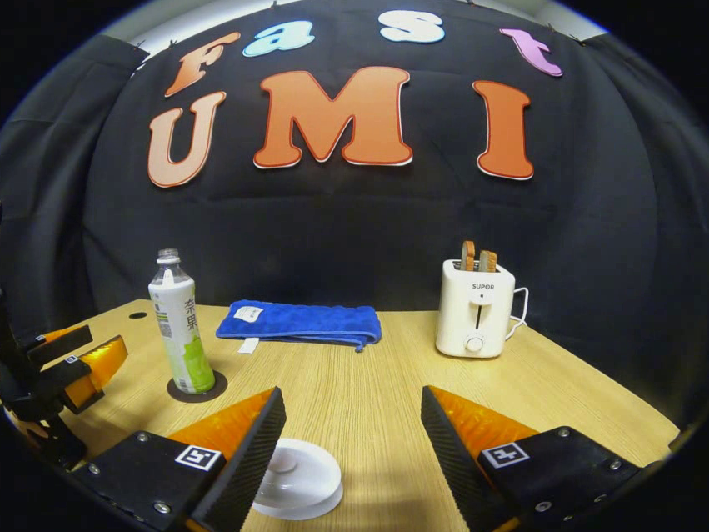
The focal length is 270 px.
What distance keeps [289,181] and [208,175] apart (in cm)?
24.2

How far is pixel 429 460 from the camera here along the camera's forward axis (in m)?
0.20

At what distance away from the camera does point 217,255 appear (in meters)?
0.67

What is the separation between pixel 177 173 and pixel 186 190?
7.7 centimetres

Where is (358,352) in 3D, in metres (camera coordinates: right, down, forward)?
(0.009, 0.186, 0.485)

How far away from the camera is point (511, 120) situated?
527 millimetres

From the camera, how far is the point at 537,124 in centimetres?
52.2

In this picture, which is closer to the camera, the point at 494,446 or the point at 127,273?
the point at 494,446

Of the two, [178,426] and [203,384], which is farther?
[203,384]

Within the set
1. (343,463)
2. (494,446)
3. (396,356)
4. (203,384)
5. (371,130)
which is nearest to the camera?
(494,446)

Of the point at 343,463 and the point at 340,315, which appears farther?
the point at 340,315

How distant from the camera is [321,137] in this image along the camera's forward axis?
57.1 cm

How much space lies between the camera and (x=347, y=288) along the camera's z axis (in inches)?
26.91

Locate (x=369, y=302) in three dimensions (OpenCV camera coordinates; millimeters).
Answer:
(40, 107, 693)

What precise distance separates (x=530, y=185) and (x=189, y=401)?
0.91 m

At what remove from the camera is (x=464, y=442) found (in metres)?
0.08

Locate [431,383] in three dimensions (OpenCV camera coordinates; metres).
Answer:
(0.119, 0.204, 0.362)

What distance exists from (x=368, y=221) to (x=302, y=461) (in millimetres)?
571

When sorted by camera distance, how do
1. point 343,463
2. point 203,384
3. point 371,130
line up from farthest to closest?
point 371,130 → point 203,384 → point 343,463

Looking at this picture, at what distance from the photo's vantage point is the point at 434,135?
562 mm

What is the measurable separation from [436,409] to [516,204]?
683mm

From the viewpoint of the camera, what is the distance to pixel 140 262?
0.69 metres

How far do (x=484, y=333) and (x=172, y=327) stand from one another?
486 mm
